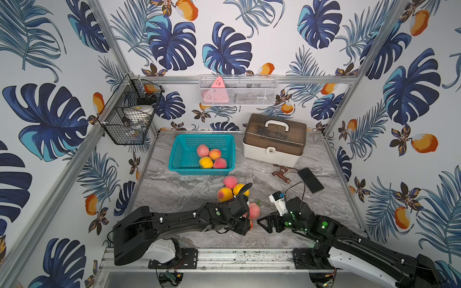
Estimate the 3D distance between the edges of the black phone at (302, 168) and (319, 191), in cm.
14.4
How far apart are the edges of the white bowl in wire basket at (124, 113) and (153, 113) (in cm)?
12.8
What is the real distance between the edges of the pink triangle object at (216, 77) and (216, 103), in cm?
12.4
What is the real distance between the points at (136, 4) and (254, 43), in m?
0.503
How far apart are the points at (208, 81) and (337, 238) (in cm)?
86.5
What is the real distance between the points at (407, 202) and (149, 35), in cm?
125.5
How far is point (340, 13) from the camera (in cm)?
74.1
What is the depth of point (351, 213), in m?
0.890
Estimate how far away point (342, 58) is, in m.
0.884
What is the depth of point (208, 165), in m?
1.000
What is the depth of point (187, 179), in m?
1.006
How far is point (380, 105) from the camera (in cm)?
81.5
